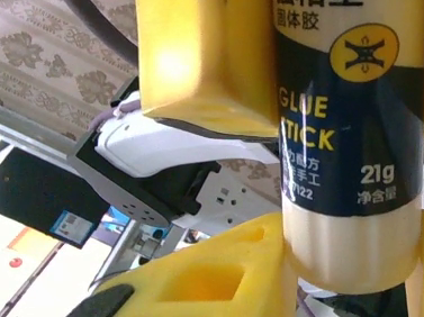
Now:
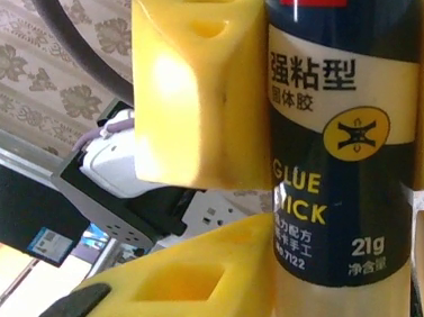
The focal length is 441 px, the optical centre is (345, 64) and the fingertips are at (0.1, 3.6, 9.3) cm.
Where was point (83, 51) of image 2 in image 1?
[95, 17]
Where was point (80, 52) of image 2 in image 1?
[92, 18]
